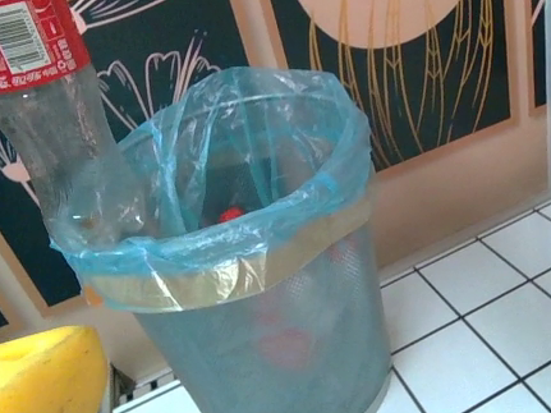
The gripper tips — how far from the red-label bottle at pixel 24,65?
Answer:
24.9 centimeters.
